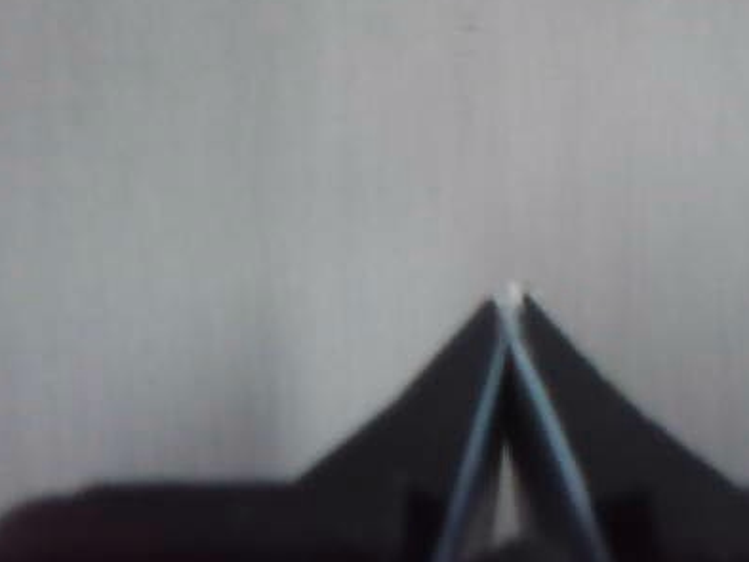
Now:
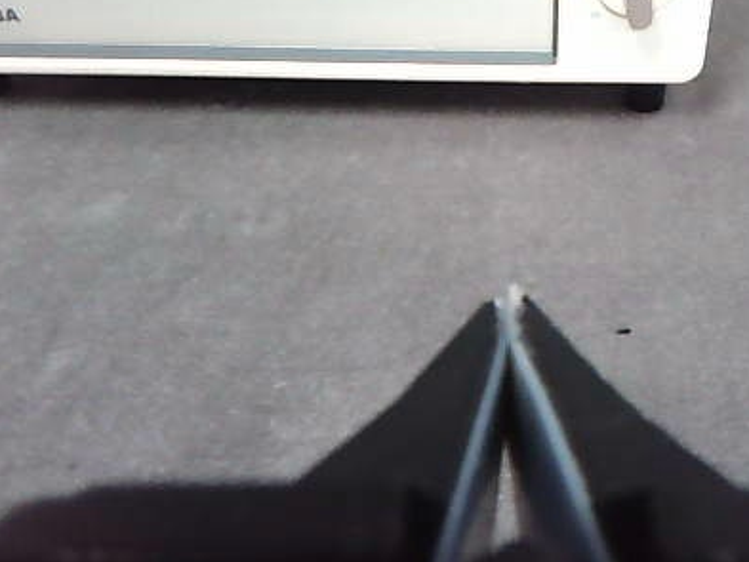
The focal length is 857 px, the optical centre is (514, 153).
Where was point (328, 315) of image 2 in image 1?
[135, 87]
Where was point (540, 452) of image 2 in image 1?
on the gripper
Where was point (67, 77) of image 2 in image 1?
out of view
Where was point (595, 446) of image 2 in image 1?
on the gripper
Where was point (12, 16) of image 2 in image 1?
out of view
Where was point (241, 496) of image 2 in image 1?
on the gripper
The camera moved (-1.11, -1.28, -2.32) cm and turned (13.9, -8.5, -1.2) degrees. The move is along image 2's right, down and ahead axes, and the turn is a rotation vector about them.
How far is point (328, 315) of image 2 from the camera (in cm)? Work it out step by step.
Match in image 1: (135, 87)
Lens distortion: small
Without the rotation = (135, 87) rotated by (-13.9, 8.5, 1.2) degrees = (276, 288)
Shift in x = 276 - 328 = -52 px
Pixels from centre = 276 - 514 = -238 px
Depth = (focal length · move right - pixels from centre · move ahead) / shift = (857 · (-1.11) - (-238) · (-2.32)) / (-52) = (-951.27 - 552.16) / (-52) = -1503.43 / (-52) = 28.9 cm
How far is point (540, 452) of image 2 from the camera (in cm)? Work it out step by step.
Match in image 1: it moves with the camera, so can't triangulate
Depth ≈ 9.6 cm
